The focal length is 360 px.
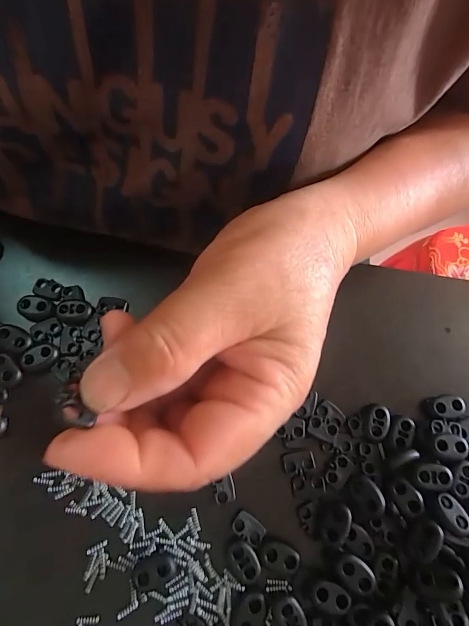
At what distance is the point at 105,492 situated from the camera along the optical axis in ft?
0.649

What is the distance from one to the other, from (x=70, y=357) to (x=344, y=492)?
180 mm

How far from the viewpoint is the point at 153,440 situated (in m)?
0.106

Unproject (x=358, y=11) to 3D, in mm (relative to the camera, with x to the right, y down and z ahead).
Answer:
(45, -110, 130)

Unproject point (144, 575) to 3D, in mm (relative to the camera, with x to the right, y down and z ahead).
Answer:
(-45, 132, 179)

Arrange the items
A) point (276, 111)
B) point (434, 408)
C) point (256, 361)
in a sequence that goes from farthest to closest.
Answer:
1. point (434, 408)
2. point (276, 111)
3. point (256, 361)

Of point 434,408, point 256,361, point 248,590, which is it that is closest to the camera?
point 256,361

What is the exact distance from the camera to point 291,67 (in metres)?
0.141

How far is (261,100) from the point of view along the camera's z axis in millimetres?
149

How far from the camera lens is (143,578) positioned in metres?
0.179

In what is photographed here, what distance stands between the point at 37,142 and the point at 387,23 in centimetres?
16.7

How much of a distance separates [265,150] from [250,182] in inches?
0.70

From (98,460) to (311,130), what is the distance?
6.06 inches

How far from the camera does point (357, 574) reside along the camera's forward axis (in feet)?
0.585

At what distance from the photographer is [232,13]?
134mm

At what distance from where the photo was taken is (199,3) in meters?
0.136

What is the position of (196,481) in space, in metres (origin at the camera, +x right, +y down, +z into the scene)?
(-0.011, 0.050, 0.106)

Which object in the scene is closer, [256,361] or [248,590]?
[256,361]

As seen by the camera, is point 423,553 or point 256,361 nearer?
point 256,361

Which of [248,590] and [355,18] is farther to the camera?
[248,590]

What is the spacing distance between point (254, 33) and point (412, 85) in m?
0.082

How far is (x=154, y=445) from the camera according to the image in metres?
0.105
